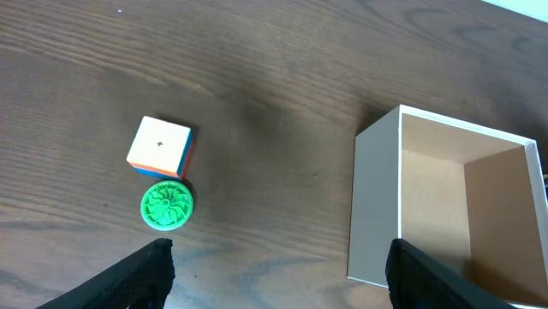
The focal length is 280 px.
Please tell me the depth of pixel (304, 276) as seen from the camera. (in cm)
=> 32.3 cm
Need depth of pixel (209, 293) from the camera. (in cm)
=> 29.6 cm
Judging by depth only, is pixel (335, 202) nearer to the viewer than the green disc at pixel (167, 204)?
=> no
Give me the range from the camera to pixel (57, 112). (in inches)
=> 12.4 in
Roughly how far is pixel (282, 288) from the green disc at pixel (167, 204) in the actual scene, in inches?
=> 6.2 in
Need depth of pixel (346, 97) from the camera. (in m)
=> 0.411 m
